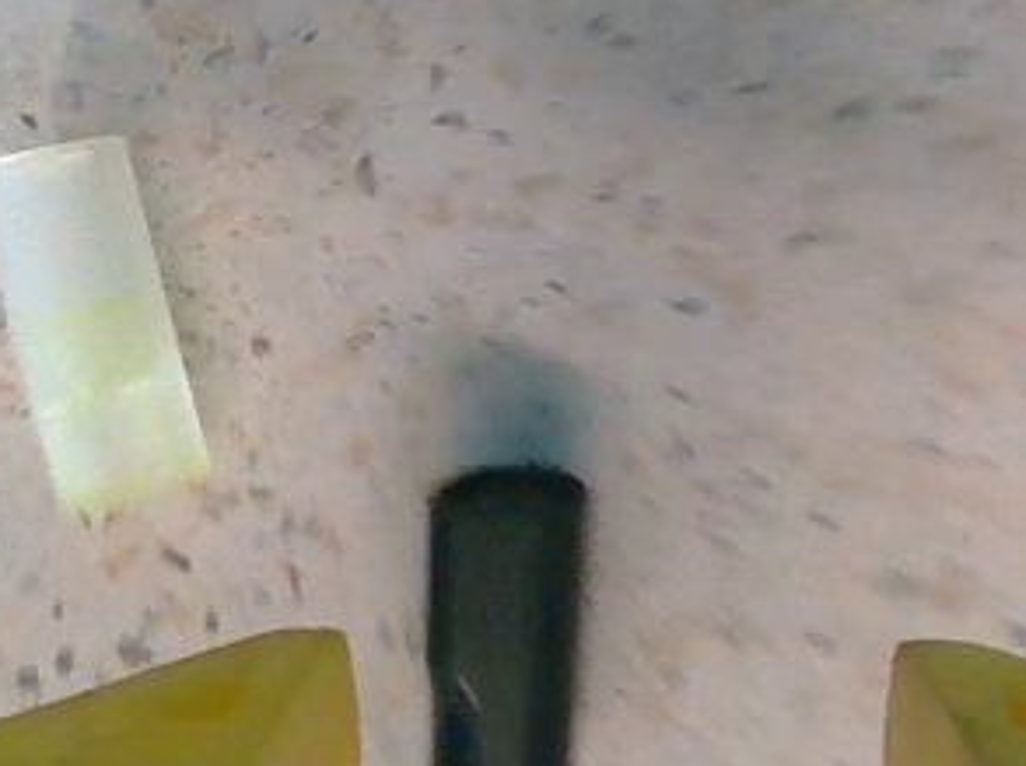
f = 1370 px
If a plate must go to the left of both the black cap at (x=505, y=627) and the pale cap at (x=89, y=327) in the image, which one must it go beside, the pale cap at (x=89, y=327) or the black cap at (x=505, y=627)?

The pale cap.

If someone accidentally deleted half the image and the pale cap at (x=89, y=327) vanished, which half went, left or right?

Left.

